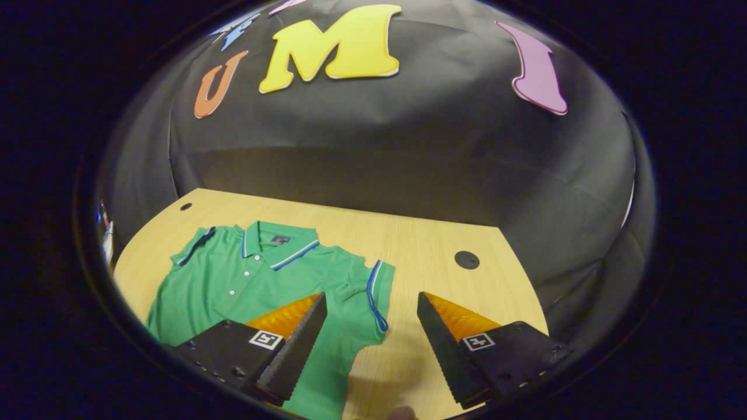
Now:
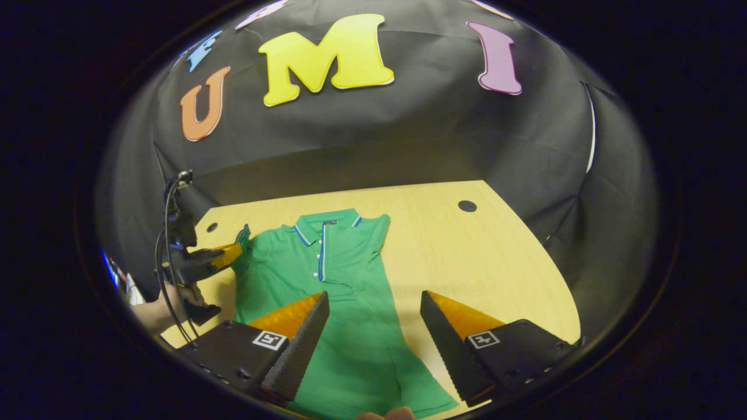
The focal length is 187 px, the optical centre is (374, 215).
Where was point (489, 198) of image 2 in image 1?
[501, 254]
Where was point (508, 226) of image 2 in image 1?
[512, 296]
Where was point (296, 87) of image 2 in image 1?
[290, 74]
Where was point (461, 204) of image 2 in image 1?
[459, 255]
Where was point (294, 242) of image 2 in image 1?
[233, 248]
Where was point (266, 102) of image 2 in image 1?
[260, 89]
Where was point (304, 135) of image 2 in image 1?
[285, 129]
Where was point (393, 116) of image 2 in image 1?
[390, 118]
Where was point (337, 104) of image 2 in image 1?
[326, 96]
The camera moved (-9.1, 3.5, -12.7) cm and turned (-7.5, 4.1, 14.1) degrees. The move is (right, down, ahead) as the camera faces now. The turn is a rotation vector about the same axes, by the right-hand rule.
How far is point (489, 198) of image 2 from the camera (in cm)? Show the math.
Same point in image 1: (501, 254)
Lens distortion: too large to triangulate
Depth ≈ 50.5 cm
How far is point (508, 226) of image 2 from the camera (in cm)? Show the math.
Same point in image 1: (512, 296)
Lens distortion: too large to triangulate
Depth ≈ 39.9 cm
